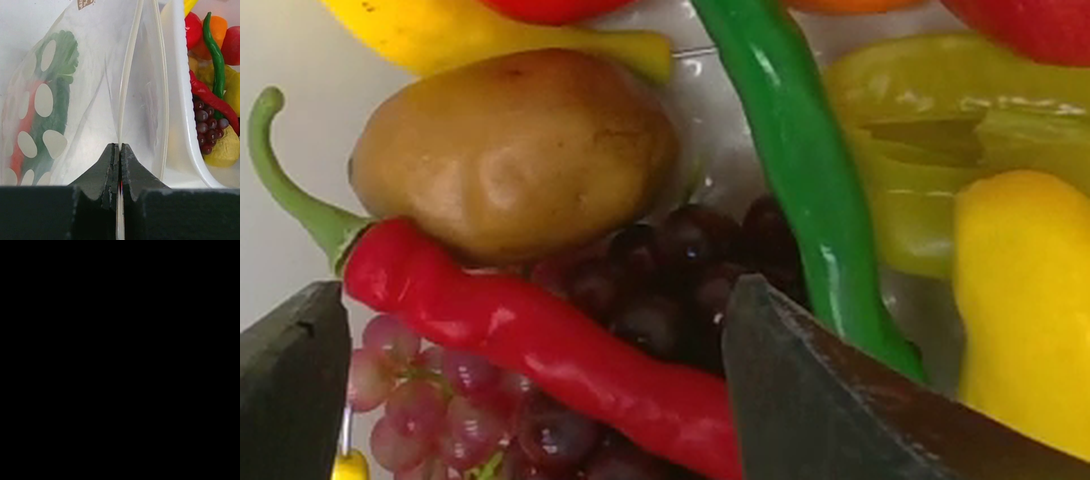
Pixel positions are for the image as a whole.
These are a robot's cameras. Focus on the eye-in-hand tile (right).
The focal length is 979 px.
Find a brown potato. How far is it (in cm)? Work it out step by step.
Location: (512, 152)
Opposite edges: (362, 203), (669, 113)
Span in the image = sqrt((669 - 362)**2 + (203 - 113)**2) = 320 px
True span ~ 8.4 cm
Distance = focal length * true span / span in the image = 979 * 8.4 / 320 = 25.7 cm
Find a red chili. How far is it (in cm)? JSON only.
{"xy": [534, 336], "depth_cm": 23.5}
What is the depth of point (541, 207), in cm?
24.3
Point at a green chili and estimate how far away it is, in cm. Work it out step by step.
Location: (738, 16)
Opposite edges: (722, 65), (799, 30)
Span in the image = sqrt((799 - 722)**2 + (65 - 30)**2) = 85 px
True span ~ 1.8 cm
Distance = focal length * true span / span in the image = 979 * 1.8 / 85 = 20.7 cm
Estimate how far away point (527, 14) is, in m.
0.265
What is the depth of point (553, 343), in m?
0.234
